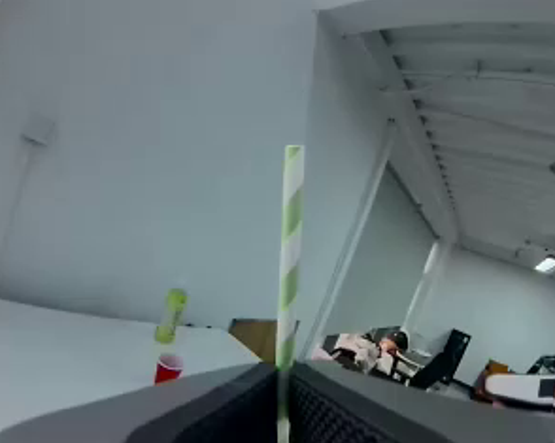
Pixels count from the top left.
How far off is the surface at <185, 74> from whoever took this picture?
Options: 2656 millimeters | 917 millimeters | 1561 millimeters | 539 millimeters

917 millimeters

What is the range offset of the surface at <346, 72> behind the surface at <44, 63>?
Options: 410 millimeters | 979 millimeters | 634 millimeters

979 millimeters

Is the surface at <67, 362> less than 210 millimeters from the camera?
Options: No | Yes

No

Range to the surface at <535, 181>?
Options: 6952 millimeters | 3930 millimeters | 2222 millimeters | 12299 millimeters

2222 millimeters

